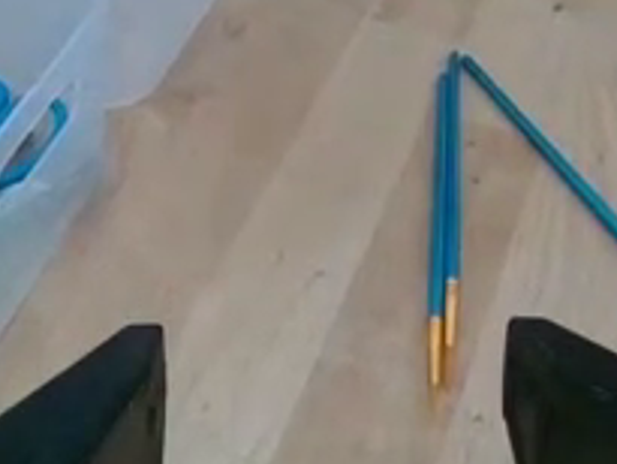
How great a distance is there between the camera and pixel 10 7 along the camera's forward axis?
0.365m

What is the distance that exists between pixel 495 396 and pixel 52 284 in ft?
0.516

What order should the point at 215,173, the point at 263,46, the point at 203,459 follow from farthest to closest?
the point at 263,46 → the point at 215,173 → the point at 203,459

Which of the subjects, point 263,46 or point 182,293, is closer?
point 182,293

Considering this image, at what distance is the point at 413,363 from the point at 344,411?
31mm

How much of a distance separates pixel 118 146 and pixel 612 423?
0.332 m

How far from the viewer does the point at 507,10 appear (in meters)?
0.461

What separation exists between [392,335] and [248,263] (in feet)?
0.193

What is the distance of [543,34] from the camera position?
450 millimetres

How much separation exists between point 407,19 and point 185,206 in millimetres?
153

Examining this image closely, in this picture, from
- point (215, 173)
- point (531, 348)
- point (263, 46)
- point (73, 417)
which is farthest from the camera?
point (263, 46)

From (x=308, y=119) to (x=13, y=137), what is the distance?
146 mm

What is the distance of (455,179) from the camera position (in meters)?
0.384

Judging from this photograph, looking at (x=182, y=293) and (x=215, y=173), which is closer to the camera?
(x=182, y=293)

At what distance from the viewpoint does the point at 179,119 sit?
0.405m

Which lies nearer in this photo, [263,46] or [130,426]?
[130,426]

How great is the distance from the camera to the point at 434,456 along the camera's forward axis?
0.310 metres

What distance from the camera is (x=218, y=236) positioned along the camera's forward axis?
365mm

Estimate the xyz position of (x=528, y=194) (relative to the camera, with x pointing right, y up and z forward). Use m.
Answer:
(0.084, 0.015, 0.385)

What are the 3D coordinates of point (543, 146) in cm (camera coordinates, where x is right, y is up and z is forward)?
(9.3, 3.5, 39.9)

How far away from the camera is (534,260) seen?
36.3 cm

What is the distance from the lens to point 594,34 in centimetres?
45.1

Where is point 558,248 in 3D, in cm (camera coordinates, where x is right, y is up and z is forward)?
(9.1, -0.6, 36.7)
